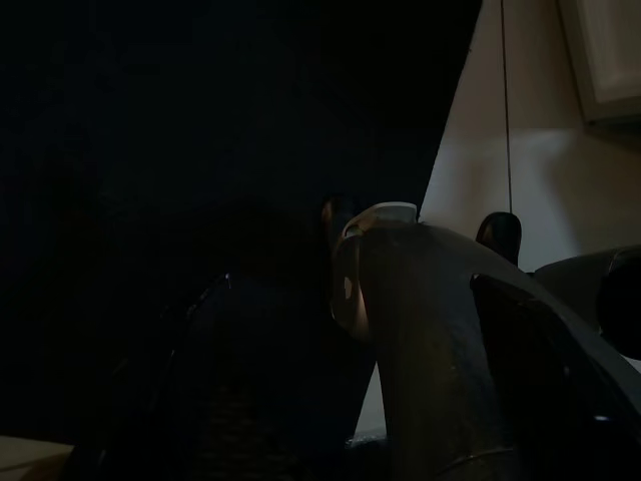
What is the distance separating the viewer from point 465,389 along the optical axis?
0.329 feet

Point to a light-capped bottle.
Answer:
(401,302)

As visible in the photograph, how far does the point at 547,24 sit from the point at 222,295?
2.386 ft

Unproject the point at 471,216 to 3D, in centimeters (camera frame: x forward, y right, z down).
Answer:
(64.8, 24.3, -4.0)

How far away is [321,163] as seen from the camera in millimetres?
599

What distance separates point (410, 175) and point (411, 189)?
0.072ft

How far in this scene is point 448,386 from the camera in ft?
0.341

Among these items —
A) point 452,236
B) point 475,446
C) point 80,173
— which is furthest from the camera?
point 80,173

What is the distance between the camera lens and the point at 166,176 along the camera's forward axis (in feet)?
1.878

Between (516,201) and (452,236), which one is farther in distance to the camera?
(516,201)

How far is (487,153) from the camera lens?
2.090ft

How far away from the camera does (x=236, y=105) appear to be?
574 mm

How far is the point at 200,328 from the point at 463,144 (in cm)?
62.3

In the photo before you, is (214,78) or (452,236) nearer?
(452,236)

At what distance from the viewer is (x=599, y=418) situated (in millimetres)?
60

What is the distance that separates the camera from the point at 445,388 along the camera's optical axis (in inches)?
4.10

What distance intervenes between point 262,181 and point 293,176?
0.047 meters

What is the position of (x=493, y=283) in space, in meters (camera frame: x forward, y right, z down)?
(0.097, 0.042, 0.010)
